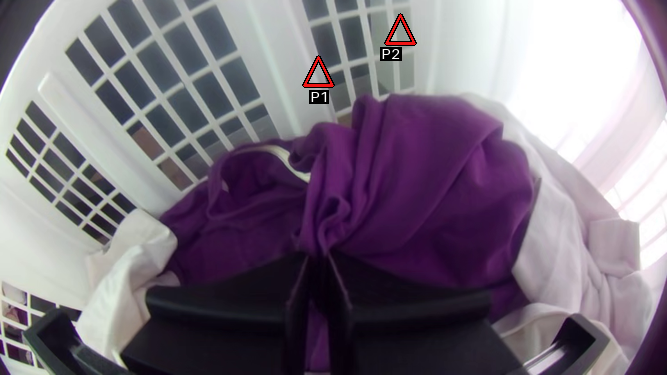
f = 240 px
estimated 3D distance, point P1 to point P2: 7 cm
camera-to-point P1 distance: 15 cm
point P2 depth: 14 cm
